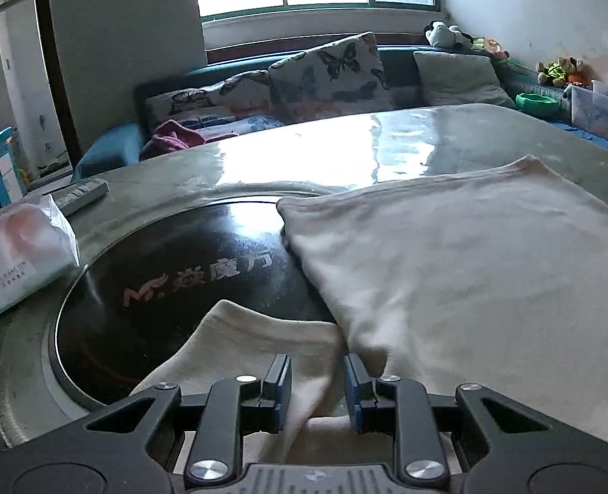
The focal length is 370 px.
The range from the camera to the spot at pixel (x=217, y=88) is 1.6 m.
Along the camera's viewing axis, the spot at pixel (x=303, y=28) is 2.4 m out.
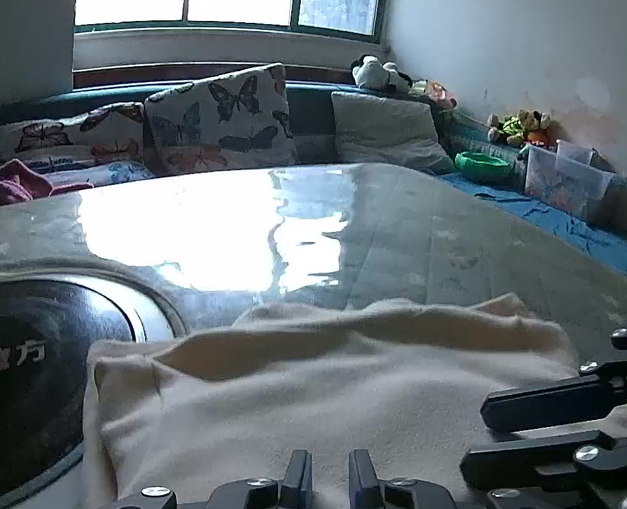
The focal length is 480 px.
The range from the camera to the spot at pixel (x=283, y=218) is 0.5 m.
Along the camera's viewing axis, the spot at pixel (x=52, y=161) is 1.5 m out.
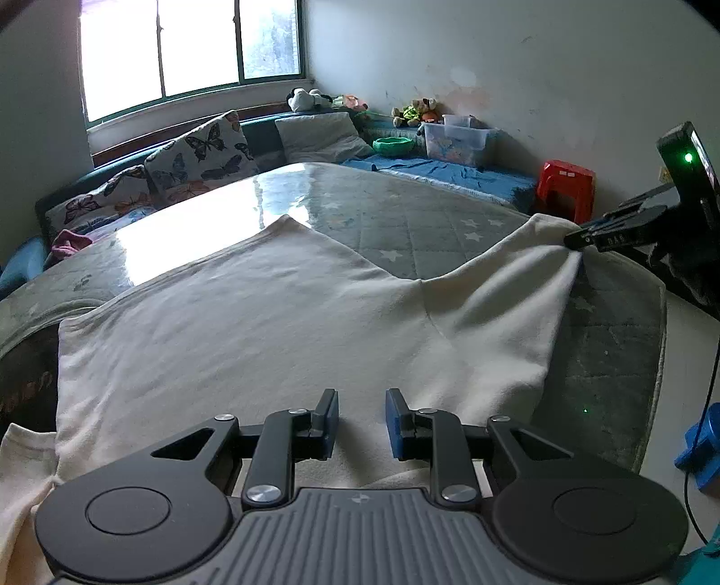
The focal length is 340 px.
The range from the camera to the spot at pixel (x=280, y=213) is 0.4 m.
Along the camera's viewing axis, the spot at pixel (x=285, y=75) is 2.5 m out.
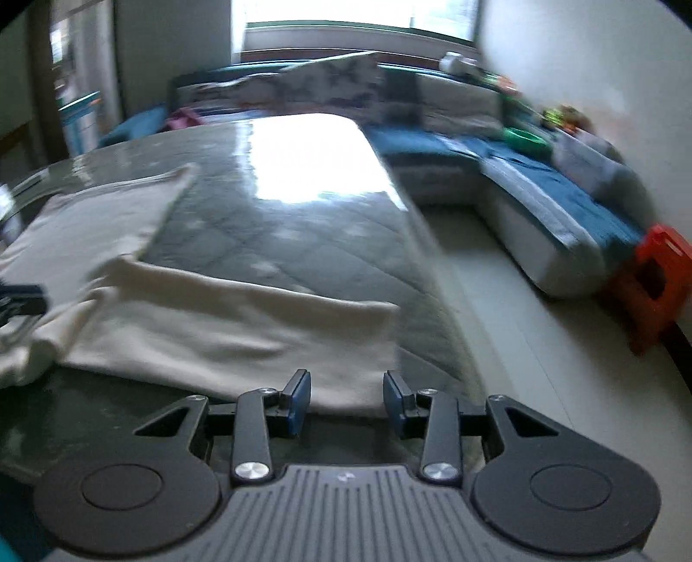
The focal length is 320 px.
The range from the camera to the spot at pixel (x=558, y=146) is 1.4 m.
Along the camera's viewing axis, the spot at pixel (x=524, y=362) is 1.0 m out.
